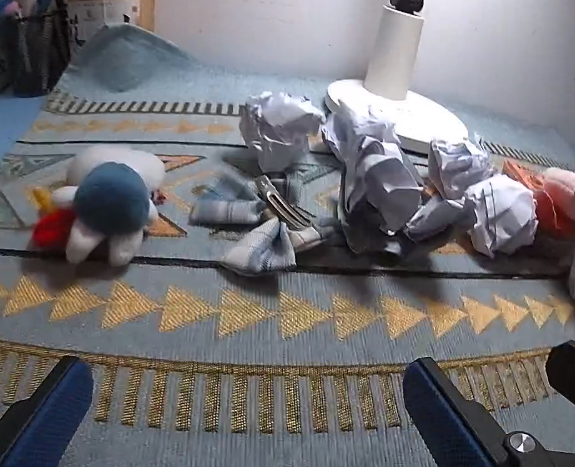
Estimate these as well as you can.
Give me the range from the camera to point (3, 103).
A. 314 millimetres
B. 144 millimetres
A
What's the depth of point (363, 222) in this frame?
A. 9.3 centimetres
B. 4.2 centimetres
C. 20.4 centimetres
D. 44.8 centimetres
C
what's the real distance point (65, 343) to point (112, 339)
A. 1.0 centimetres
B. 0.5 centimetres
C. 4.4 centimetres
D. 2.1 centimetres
D
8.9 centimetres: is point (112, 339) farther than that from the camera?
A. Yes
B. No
A
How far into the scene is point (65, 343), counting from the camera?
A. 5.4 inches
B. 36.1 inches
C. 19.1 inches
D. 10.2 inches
A
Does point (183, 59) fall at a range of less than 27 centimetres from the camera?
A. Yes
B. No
B
